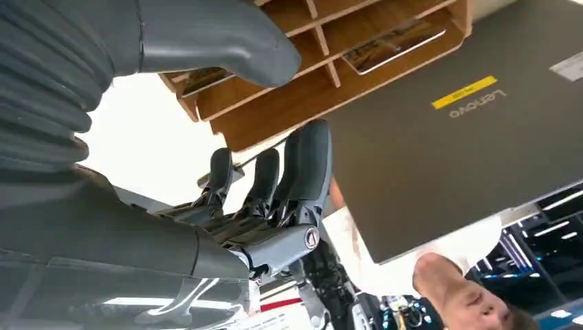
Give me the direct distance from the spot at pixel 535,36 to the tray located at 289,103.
32.7 cm
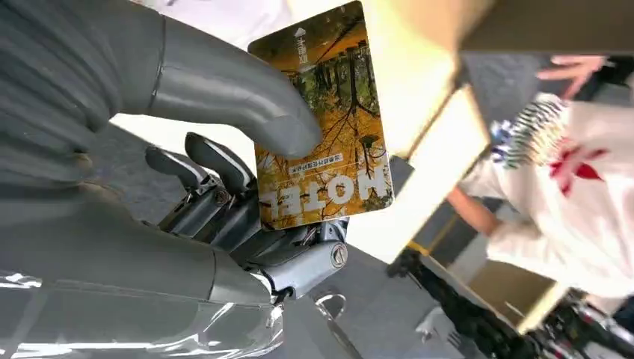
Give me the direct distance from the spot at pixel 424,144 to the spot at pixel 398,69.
14.1 cm
